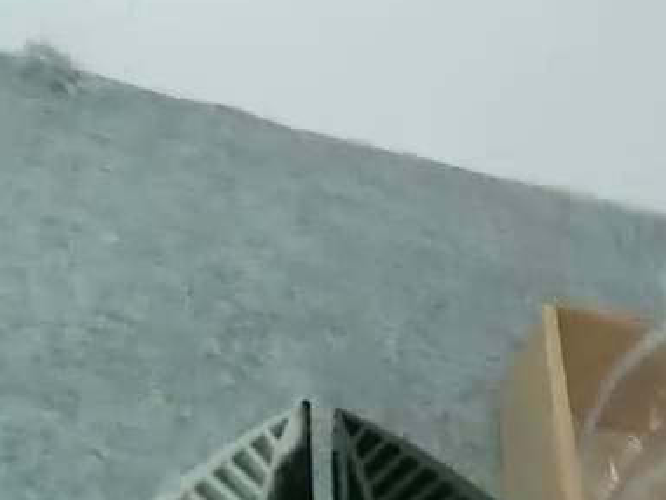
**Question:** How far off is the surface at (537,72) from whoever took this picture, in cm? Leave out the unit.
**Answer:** 42.5

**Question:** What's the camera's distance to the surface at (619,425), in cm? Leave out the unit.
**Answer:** 27.9

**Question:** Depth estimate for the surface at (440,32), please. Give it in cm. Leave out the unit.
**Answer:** 42.2

